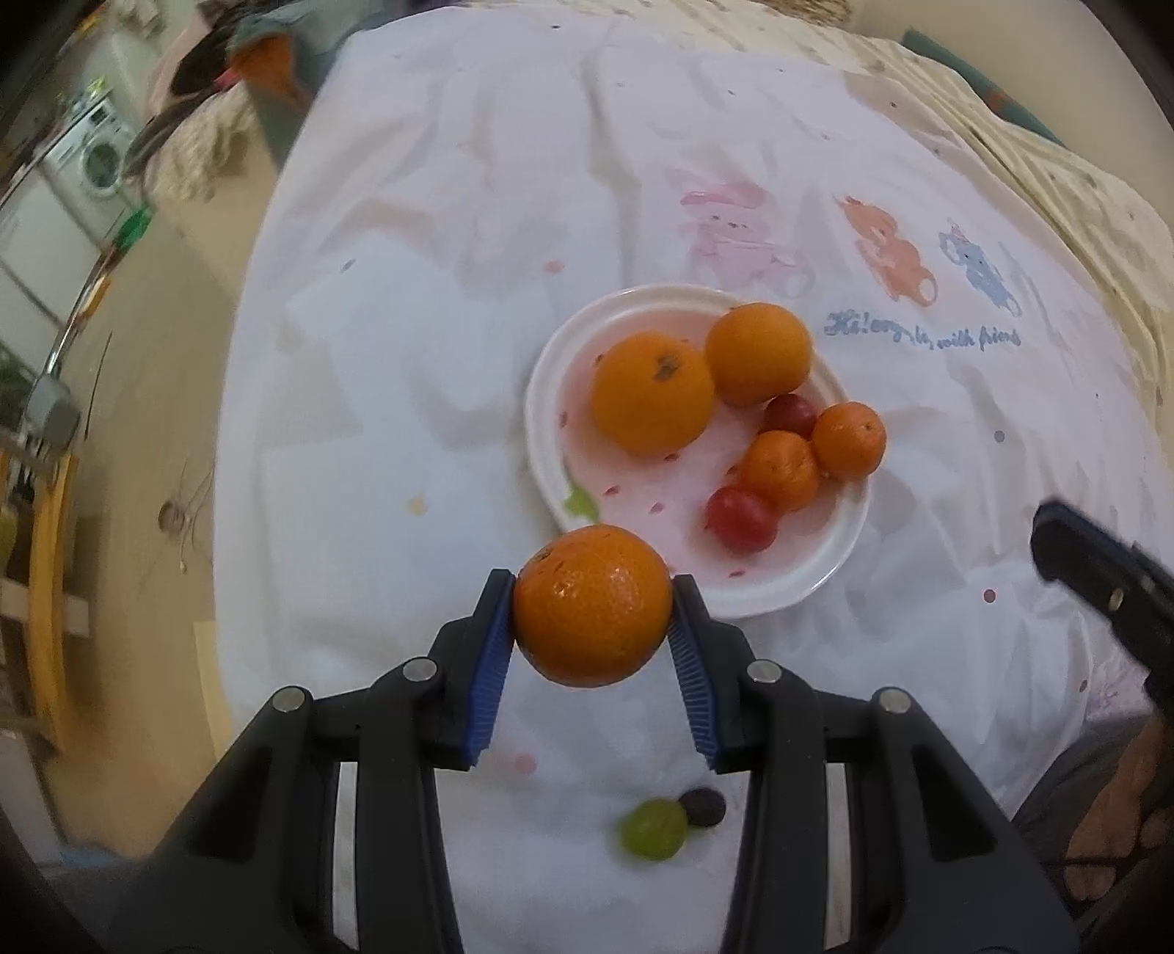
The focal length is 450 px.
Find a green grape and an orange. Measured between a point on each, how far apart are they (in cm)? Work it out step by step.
Green grape: pixel (655, 828), depth ~ 15.2 cm
Orange: pixel (591, 605), depth ~ 9.7 cm
Difference across the image ~ 13.1 cm
Depth difference = 15.2 - 9.7 = 5.5 cm
Distance = sqrt(difference across the image**2 + depth difference**2) = sqrt(13.1**2 + 5.5**2) = 14.2 cm
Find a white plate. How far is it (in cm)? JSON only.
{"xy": [763, 597], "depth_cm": 19.7}
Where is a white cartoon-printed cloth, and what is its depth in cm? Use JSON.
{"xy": [440, 308], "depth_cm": 25.1}
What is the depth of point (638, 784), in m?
0.175
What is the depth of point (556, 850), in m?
0.154
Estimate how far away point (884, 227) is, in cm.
33.0
